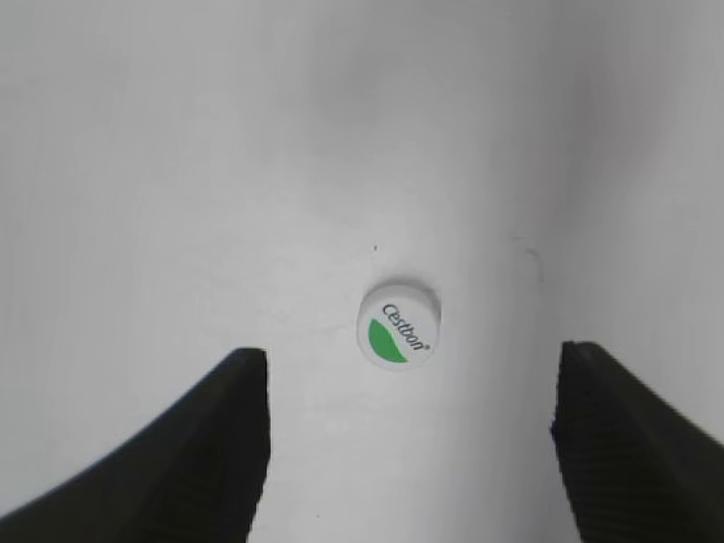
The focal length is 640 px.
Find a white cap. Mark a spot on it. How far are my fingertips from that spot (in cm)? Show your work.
Where the fingertips would meet: pixel (417, 394), depth ~ 12.1 cm
White cap: pixel (398, 325), depth ~ 22.9 cm
Ahead = object depth - fingertip depth = 22.9 - 12.1 = 10.8 cm
Right of the fingertips ~ -0.8 cm
Down from the fingertips ~ -0.2 cm
Straight-line distance = sqrt(ahead**2 + right**2 + down**2) = sqrt(10.8**2 + (-0.8)**2 + (-0.2)**2) = 10.8 cm
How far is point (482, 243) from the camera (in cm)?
23.5
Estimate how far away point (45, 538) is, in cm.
6.5
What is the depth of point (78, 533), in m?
0.066
